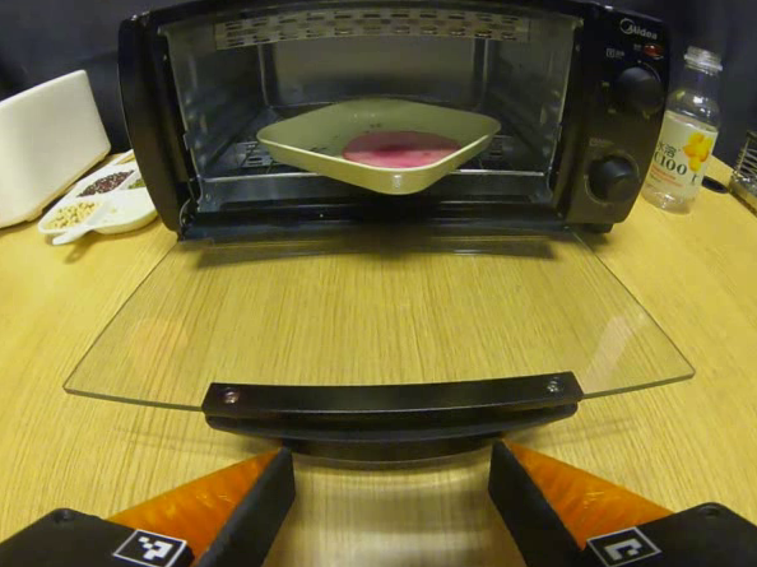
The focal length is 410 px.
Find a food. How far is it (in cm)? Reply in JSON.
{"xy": [396, 149], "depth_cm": 25.1}
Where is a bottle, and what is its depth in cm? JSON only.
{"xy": [686, 143], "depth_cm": 26.6}
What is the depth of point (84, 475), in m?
0.130
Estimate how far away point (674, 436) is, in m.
0.152
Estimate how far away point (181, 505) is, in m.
0.090
